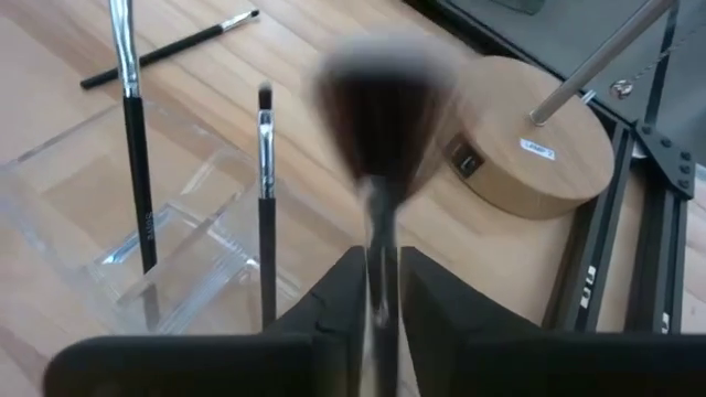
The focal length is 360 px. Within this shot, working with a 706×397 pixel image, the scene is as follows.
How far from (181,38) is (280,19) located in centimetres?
8.3

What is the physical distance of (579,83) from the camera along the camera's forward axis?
0.238m

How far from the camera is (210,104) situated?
23.9 cm

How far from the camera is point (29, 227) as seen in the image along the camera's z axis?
0.573 feet

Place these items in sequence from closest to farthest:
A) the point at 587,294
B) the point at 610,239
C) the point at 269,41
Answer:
the point at 587,294
the point at 610,239
the point at 269,41

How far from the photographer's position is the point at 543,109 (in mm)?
262

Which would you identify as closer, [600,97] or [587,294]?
[587,294]

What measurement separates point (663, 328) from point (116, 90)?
37.8 cm

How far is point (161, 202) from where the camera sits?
19.8cm

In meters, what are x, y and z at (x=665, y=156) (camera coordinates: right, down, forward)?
(0.278, -0.039, 0.313)

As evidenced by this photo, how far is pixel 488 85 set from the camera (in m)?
0.279

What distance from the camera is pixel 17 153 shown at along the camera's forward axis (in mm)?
190

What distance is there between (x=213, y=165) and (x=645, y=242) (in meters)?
0.319

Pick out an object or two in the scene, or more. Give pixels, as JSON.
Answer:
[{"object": "fluffy brush", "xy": [381, 121]}]

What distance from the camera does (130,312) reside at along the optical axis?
0.169 meters

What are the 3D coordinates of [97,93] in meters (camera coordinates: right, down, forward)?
(-0.156, -0.067, 0.220)

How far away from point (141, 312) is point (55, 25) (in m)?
0.205
